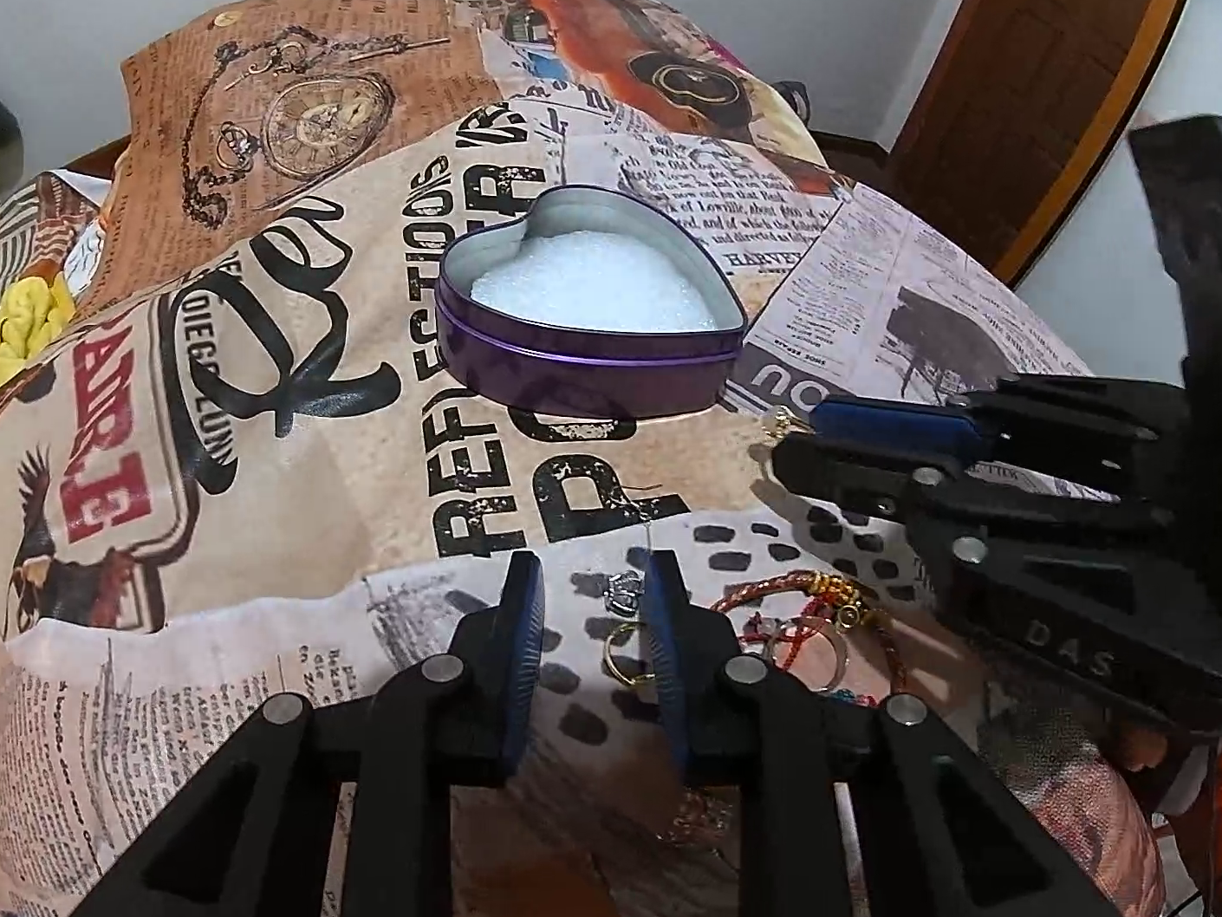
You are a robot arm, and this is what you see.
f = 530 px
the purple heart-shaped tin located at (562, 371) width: 9.9 centimeters
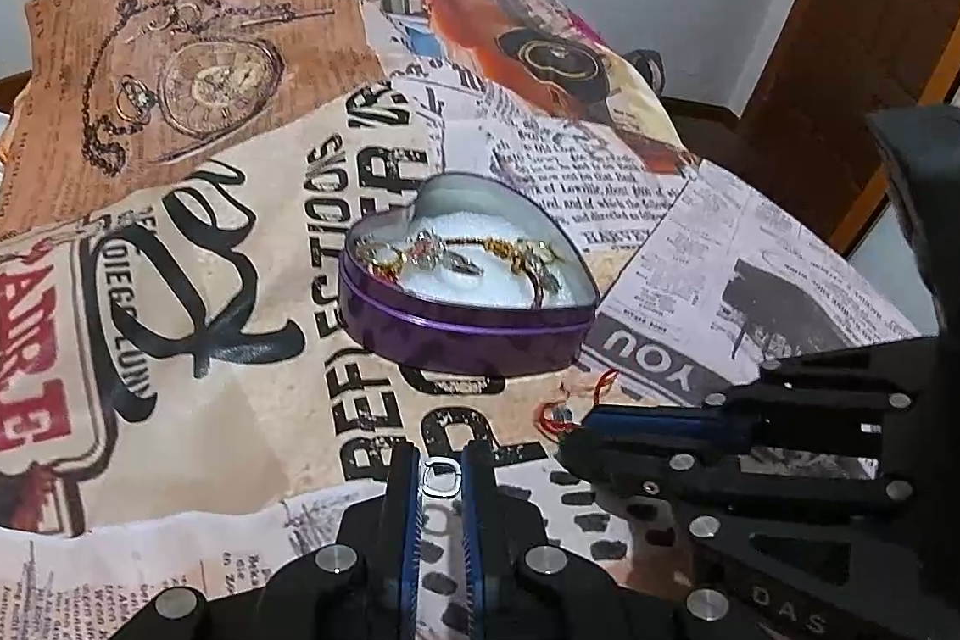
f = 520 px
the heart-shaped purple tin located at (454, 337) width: 10.0 centimeters
